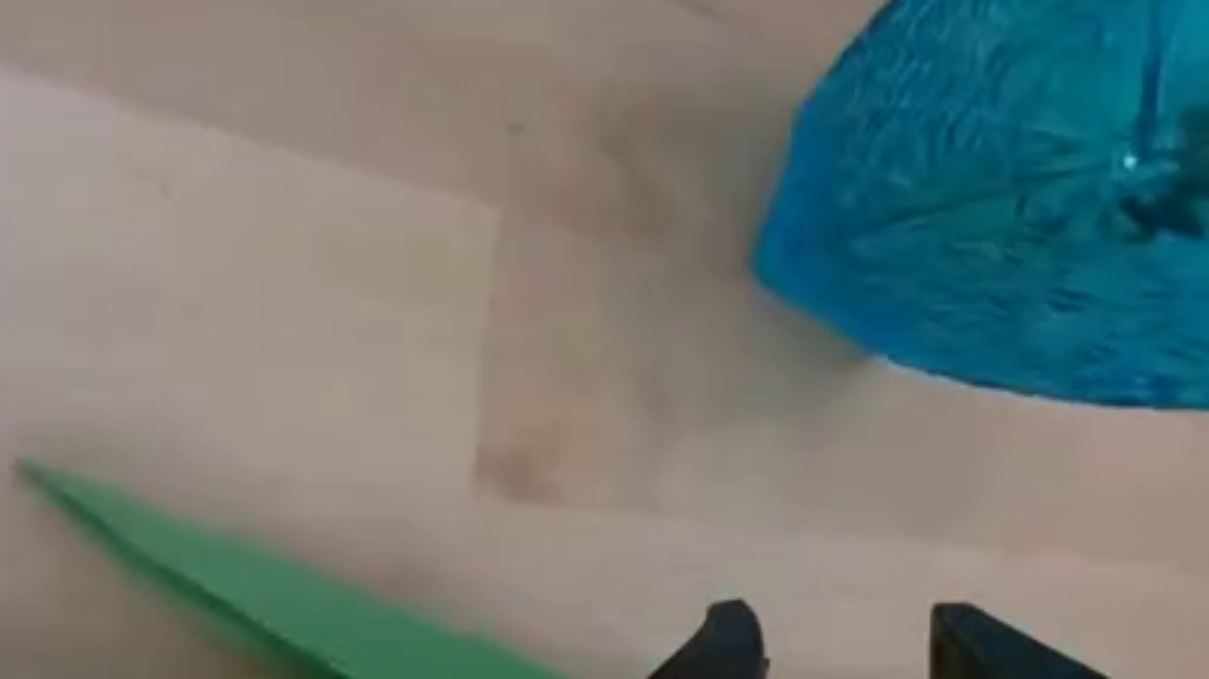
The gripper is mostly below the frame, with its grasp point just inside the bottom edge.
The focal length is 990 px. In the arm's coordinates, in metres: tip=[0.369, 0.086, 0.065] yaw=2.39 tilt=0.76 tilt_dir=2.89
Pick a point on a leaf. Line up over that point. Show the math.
Leaf: at (434, 671)
Where the gripper would land: (538, 597)
Error right in the picture ≈ -0.020 m
Error up in the picture ≈ -0.009 m
Picture right, in the arm's axes = (cos(yaw), sin(yaw)) = (cos(2.39), sin(2.39)) = (-0.731, 0.683)
Picture up, in the arm's axes = (-sin(yaw), cos(yaw)) = (-0.683, -0.731)
Move = error right × picture right + error up × picture up = -0.020 × (-0.731, 0.683) + (-0.009) × (-0.683, -0.731) = (0.021, -0.007) m
New position = tip + move = (0.369, 0.086) + (0.021, -0.007) = (0.390, 0.079) m
Length of the move = √(0.021² + (-0.007)²) = 0.022 m
Lined up to begin with (within 0.02 m)? 0.022 ≥ 0.02, so no
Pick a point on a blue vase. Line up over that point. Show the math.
Blue vase: at (1137, 128)
Where the gripper would land: (538, 597)
Error right in the picture ≈ 0.039 m
Error up in the picture ≈ 0.064 m
Picture right, in the arm's axes = (cos(yaw), sin(yaw)) = (cos(2.39), sin(2.39)) = (-0.731, 0.683)
Picture up, in the arm's axes = (-sin(yaw), cos(yaw)) = (-0.683, -0.731)
Move = error right × picture right + error up × picture up = 0.039 × (-0.731, 0.683) + 0.064 × (-0.683, -0.731) = (-0.072, -0.020) m
New position = tip + move = (0.369, 0.086) + (-0.072, -0.020) = (0.297, 0.066) m
Length of the move = √((-0.072)² + (-0.020)²) = 0.075 m
Lined up to begin with (within 0.02 m)? 0.075 ≥ 0.02, so no
